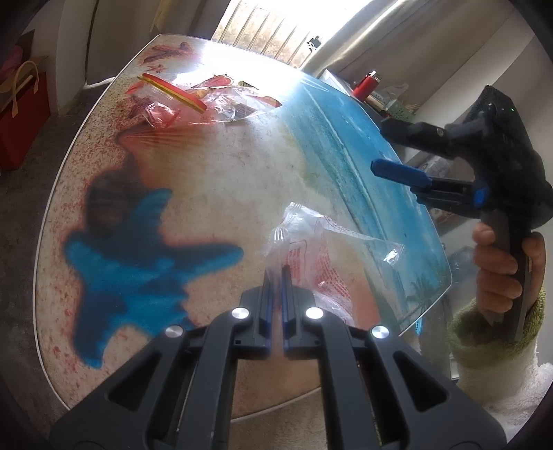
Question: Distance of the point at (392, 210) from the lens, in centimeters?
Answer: 29.1 centimeters.

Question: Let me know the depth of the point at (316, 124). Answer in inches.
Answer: 11.8 inches.

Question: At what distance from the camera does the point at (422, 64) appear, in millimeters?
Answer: 870 millimeters.

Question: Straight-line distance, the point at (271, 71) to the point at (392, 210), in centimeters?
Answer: 34.2 centimeters.

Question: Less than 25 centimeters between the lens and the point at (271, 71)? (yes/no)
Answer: No.

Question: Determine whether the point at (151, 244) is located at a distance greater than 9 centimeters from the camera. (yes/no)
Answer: Yes.

